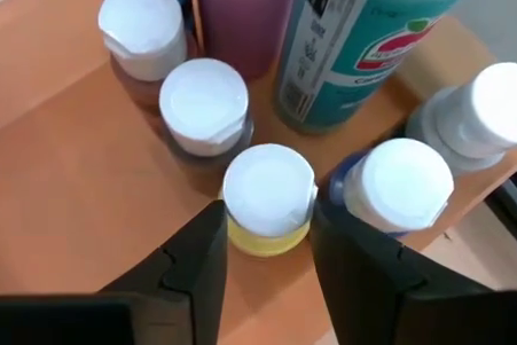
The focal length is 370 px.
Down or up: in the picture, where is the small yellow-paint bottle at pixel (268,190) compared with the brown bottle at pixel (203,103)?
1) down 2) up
1) down

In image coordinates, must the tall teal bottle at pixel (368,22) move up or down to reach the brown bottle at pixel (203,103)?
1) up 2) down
2) down

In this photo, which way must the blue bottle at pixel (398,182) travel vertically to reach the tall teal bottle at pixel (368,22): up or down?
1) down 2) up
2) up

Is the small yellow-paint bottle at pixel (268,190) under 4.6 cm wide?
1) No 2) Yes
2) Yes

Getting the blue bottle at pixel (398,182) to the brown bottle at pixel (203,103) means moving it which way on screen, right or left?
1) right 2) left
2) left

